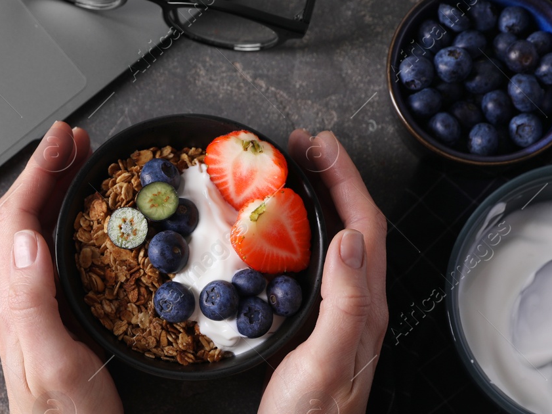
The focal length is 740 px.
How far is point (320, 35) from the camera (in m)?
0.39
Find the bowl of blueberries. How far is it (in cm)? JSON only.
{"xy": [485, 73], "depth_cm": 34.3}
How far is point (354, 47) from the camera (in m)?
0.39
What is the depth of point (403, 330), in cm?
35.6
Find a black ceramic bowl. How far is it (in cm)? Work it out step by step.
Position in the image: (178, 139)
Endpoints: (94, 152), (281, 347)
Apparent span = √((281 − 94)² + (347 − 152)²) = 270 px
Actual span ≈ 11.1 cm
Distance from the camera = focal length × actual span ÷ apparent span = 740 × 11.1 ÷ 270 = 30.4 cm
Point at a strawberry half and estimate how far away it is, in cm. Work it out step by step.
Position in the image: (273, 232)
Endpoints: (264, 272), (285, 188)
Apparent span = √((285 − 264)² + (272 − 188)²) = 87 px
Actual span ≈ 3.3 cm
Distance from the camera = focal length × actual span ÷ apparent span = 740 × 3.3 ÷ 87 = 28.1 cm
